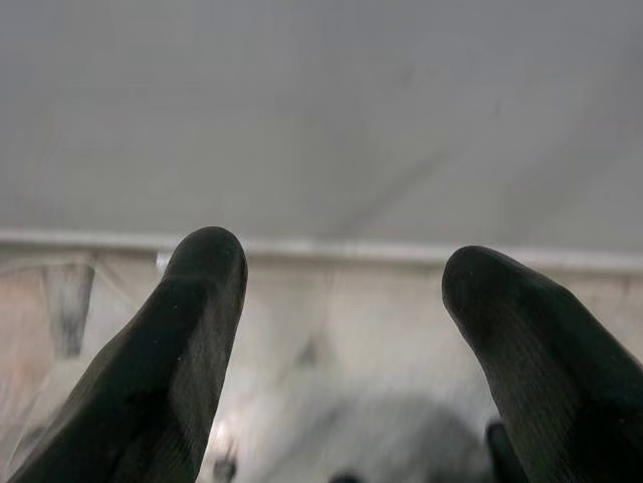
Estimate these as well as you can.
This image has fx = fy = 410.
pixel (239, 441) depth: 640 millimetres
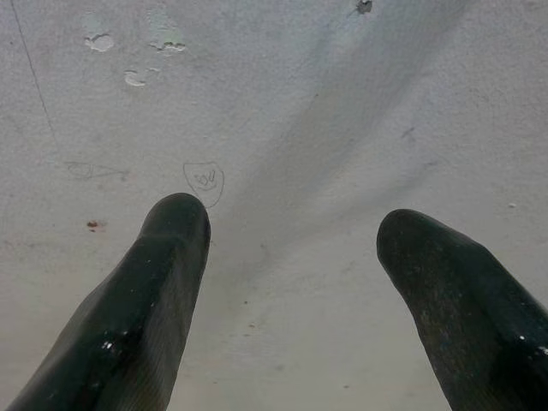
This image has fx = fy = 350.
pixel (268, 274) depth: 313 millimetres
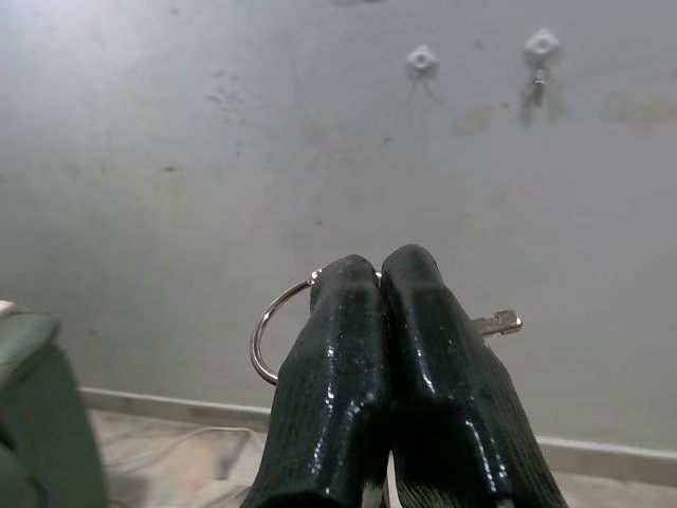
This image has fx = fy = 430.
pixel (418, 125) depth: 879 millimetres
